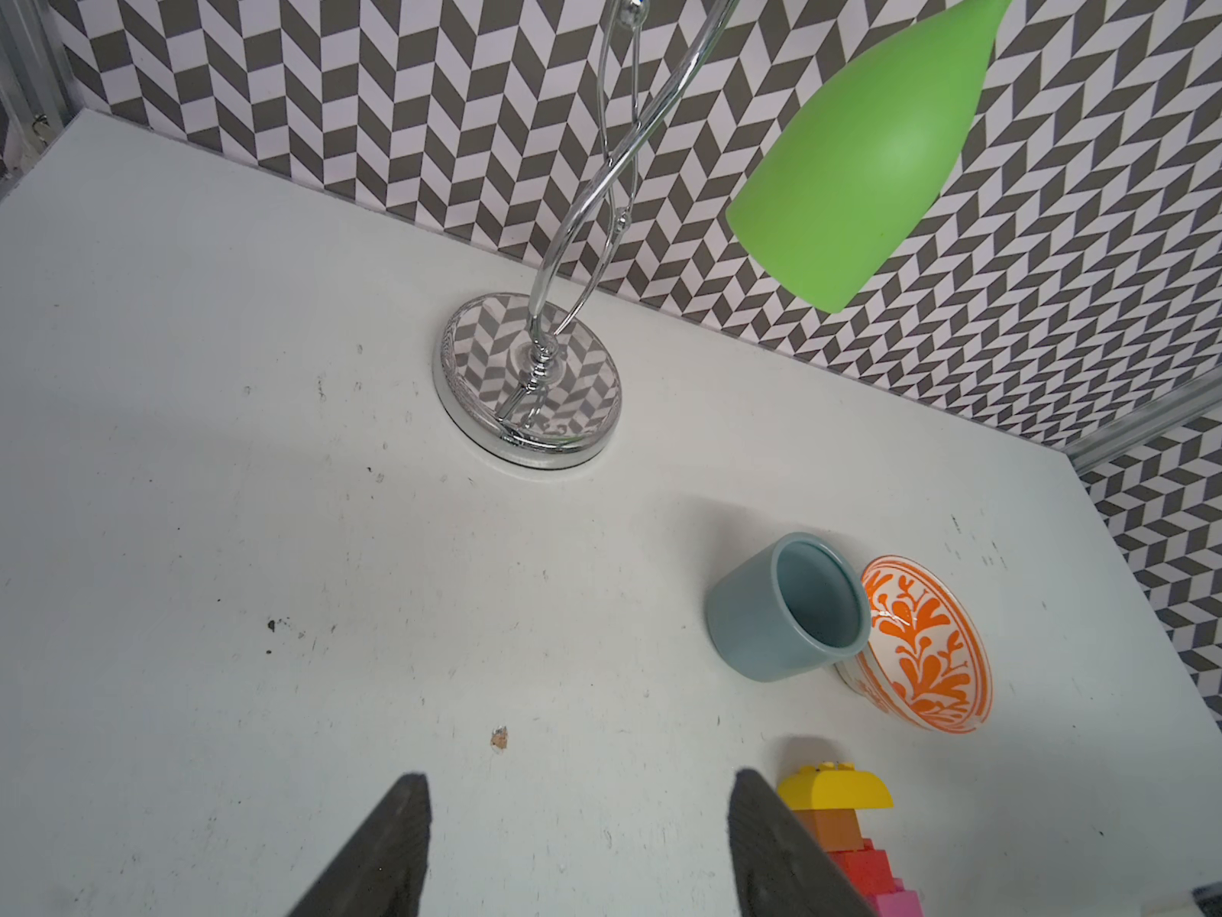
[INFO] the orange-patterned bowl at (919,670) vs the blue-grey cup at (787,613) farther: orange-patterned bowl
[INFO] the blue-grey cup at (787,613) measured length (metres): 0.098
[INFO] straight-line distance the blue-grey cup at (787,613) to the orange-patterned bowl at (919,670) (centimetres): 17.7
